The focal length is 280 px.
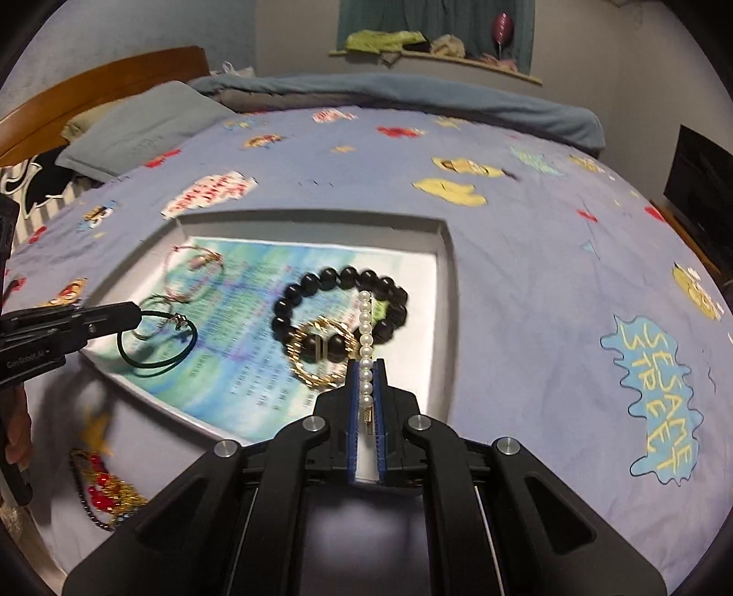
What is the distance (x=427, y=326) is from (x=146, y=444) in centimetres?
19.7

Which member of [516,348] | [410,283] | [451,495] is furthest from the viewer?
[410,283]

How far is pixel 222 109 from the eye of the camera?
0.890 meters

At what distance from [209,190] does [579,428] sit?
518 millimetres

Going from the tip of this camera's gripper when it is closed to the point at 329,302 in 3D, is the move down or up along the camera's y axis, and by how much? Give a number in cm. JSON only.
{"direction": "up", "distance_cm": 3.5}

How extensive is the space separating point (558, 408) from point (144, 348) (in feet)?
0.954

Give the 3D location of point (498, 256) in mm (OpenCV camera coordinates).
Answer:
(123, -40, 233)

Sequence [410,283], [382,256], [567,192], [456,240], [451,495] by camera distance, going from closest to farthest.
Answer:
[451,495]
[410,283]
[382,256]
[456,240]
[567,192]

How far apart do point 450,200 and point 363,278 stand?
0.622 feet

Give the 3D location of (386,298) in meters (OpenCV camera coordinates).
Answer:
(0.016, -0.002, 0.191)

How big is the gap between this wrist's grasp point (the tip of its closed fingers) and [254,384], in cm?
7.0

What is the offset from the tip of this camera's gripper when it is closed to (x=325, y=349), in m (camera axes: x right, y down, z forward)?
(-0.023, -0.008, 0.033)

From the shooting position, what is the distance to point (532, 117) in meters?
0.730

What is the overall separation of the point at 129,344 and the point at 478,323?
10.65 inches

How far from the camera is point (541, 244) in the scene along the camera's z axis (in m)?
0.253

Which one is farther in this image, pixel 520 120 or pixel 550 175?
pixel 520 120

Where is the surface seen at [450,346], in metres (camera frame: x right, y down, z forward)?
(0.044, 0.023, 0.137)

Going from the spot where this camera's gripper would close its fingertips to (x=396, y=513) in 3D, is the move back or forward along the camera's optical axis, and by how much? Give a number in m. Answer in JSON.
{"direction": "back", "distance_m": 0.030}

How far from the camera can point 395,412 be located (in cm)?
8.6

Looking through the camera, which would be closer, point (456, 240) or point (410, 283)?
point (410, 283)

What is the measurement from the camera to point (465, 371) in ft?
0.505

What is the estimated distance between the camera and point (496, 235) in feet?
0.855

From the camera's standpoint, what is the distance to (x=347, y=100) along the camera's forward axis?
88.0 cm

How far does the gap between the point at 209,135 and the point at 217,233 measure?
2.323 feet

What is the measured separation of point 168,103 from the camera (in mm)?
701

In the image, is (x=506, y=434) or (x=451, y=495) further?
(x=506, y=434)

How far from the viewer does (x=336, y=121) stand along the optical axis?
0.702 metres
